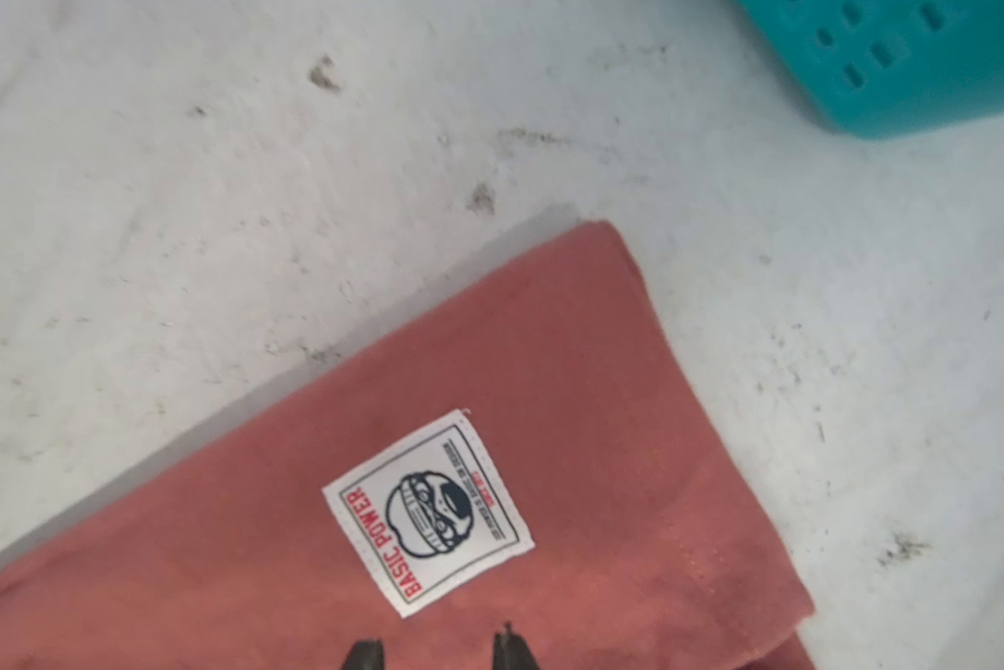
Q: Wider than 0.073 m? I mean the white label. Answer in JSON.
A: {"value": false}
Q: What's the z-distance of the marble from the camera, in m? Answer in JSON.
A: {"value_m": 0.144}
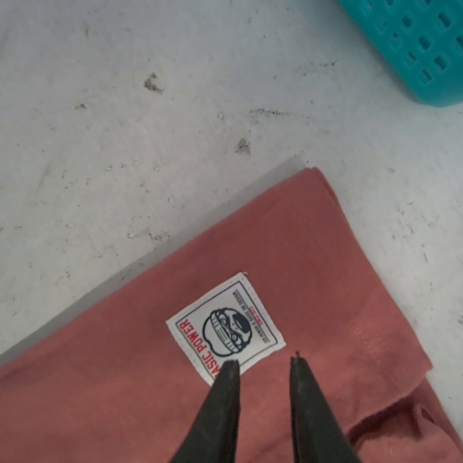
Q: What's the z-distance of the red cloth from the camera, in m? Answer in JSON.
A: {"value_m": 0.125}
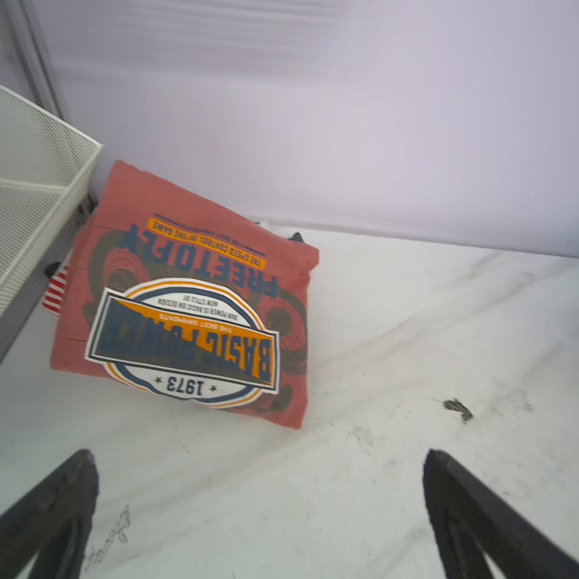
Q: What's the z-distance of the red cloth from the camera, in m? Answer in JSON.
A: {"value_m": 0.321}
